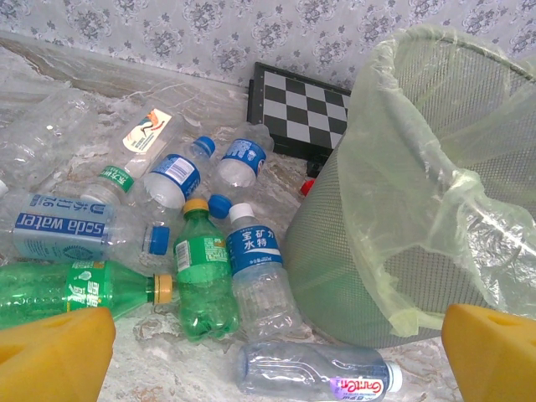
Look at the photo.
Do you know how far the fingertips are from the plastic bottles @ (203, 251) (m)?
Around 0.266 m.
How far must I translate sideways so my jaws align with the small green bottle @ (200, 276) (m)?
Left: 0.077 m.
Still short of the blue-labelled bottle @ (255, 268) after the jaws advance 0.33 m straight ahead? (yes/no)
No.
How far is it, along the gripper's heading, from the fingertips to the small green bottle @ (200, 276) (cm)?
Around 20.2 cm.
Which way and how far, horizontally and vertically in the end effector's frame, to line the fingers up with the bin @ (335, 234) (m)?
Right: 0.054 m, then down: 0.084 m.
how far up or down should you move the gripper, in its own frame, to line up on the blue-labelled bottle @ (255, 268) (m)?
Down: 0.150 m.
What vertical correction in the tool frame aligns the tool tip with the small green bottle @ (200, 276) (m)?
Down: 0.144 m.
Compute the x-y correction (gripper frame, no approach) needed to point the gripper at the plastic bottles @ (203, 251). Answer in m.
Left: 0.076 m, then down: 0.126 m.
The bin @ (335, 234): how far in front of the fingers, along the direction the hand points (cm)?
Around 18.8 cm.
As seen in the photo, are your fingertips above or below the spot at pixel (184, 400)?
Above.
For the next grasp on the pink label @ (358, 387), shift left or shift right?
Right.
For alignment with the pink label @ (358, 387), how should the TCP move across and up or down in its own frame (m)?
Right: 0.086 m, then down: 0.243 m.
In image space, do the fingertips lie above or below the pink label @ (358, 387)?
Above.
